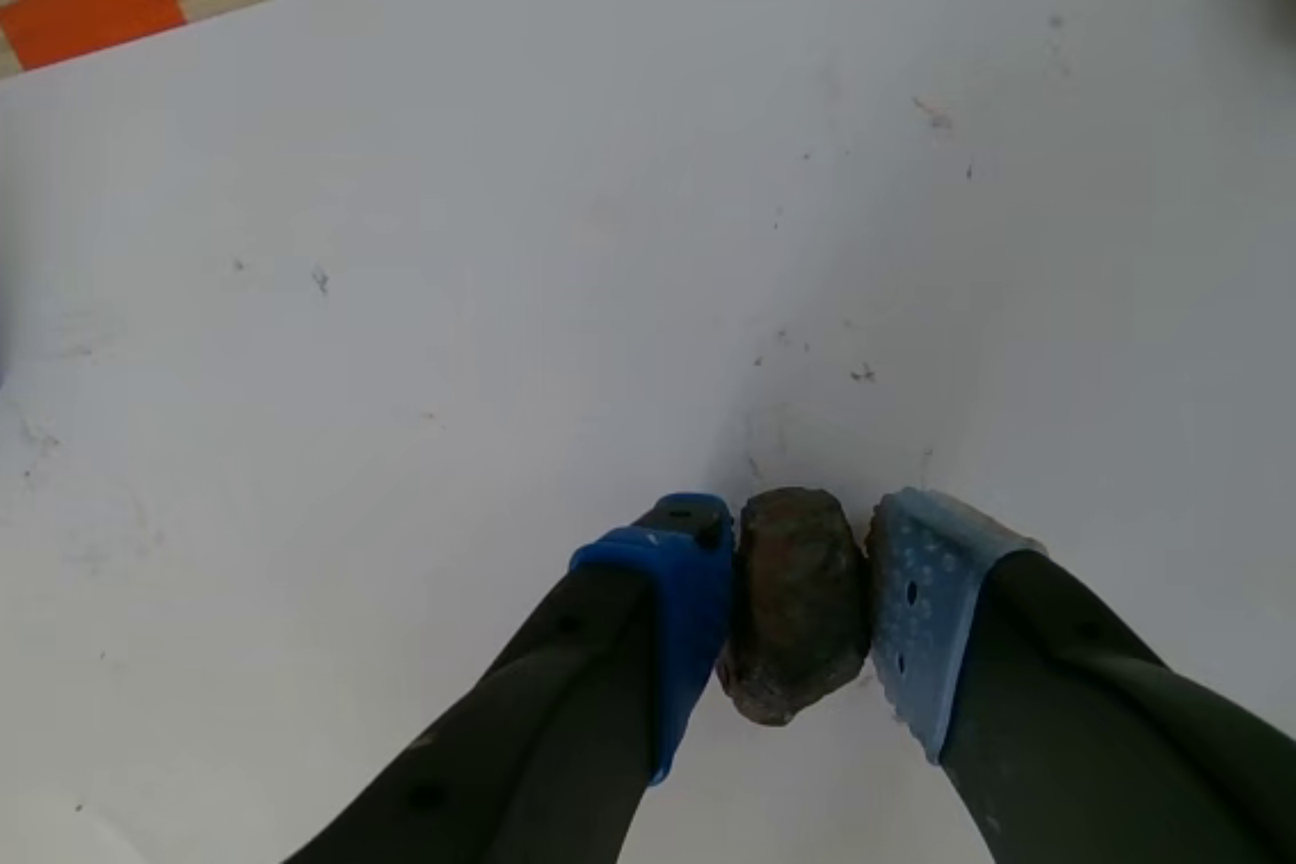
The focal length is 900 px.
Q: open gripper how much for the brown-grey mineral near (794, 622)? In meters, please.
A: That'd be about 0.019 m.
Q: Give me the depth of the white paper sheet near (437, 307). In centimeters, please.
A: 11.1 cm, roughly.
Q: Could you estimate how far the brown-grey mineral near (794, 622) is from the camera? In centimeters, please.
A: 11.9 cm.
